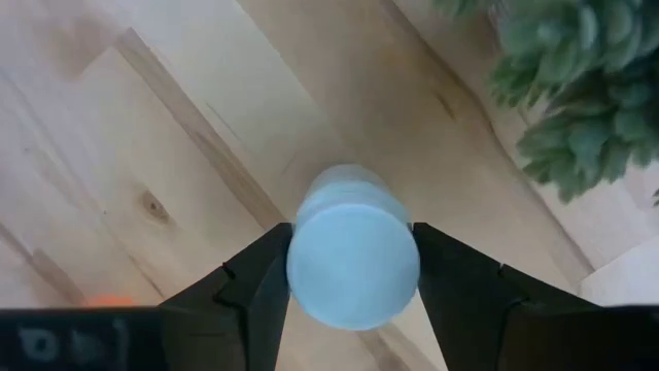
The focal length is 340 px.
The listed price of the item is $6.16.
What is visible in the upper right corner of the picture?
A green succulent-like plant
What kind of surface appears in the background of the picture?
A light wood-grain surface
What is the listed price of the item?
The listed price of the item is $6.16.
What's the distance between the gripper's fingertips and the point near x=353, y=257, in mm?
16
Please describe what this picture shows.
Two black gripper fingers are positioned on either side of a pale, round-topped object above a light wooden surface, with a green succulent-like plant nearby.
